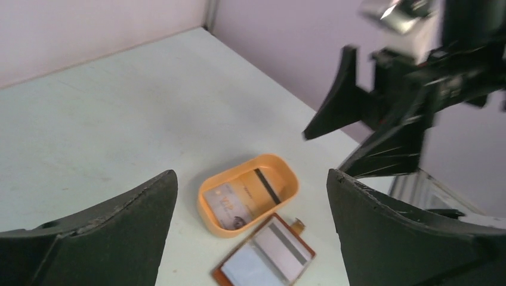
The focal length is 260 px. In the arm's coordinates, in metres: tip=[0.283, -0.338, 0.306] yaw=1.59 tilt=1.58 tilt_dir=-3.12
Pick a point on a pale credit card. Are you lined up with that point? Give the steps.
Pale credit card: pixel (231, 211)
Where the gripper would land if it went straight down: (187, 282)
Gap right in the image ≈ 0.058 m
Gap up in the image ≈ 0.114 m
Image right, in the arm's axes = (cos(yaw), sin(yaw)) = (cos(1.59), sin(1.59)) = (-0.019, 1.000)
Image up, in the arm's axes = (-sin(yaw), cos(yaw)) = (-1.000, -0.019)
Move = gap right * image right + gap up * image up = 0.058 * (-0.019, 1.000) + 0.114 * (-1.000, -0.019) = (-0.115, 0.056) m
Goal = tip + move = (0.283, -0.338) + (-0.115, 0.056) = (0.168, -0.282) m
Distance to move = sqrt((-0.115)^2 + 0.056^2) = 0.128 m
Lined up (within 0.02 m)? 0.128 >= 0.02, so no
